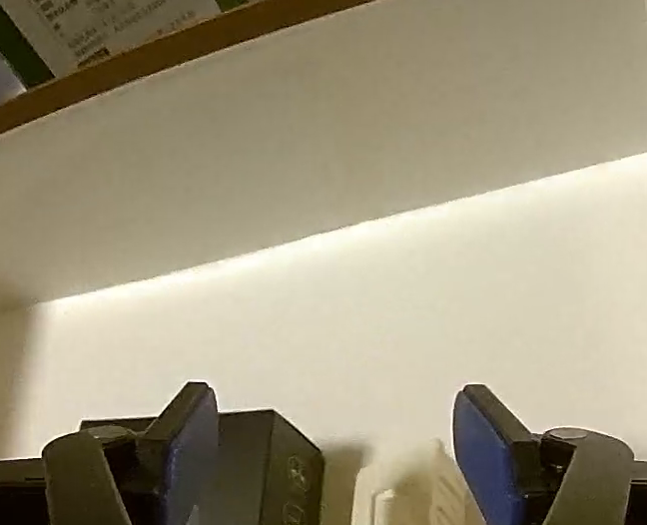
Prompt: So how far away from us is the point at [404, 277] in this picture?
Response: It's 0.297 m away.

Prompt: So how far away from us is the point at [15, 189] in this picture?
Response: It's 0.302 m away.

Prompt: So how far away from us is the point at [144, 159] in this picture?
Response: It's 0.287 m away.

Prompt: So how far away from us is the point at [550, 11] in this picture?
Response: It's 0.229 m away.

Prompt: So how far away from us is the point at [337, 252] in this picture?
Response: It's 0.316 m away.

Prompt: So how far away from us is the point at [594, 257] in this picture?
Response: It's 0.268 m away.

